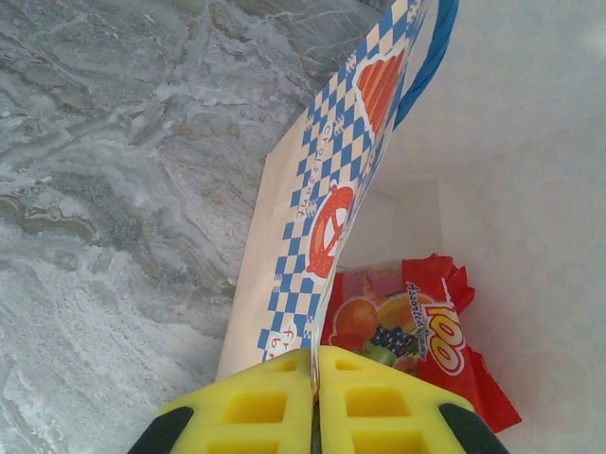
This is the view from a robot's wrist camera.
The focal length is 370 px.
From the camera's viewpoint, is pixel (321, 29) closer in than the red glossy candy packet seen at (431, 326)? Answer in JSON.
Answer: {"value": false}
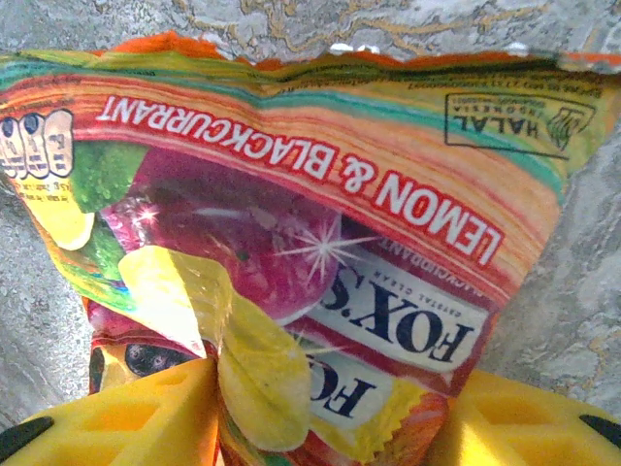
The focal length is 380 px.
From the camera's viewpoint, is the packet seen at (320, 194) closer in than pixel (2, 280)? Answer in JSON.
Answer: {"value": true}
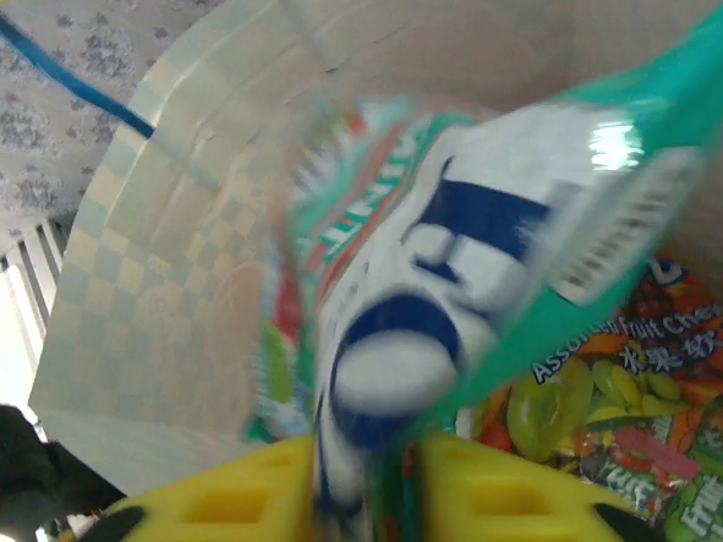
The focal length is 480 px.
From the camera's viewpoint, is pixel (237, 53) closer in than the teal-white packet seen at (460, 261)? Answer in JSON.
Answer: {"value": false}
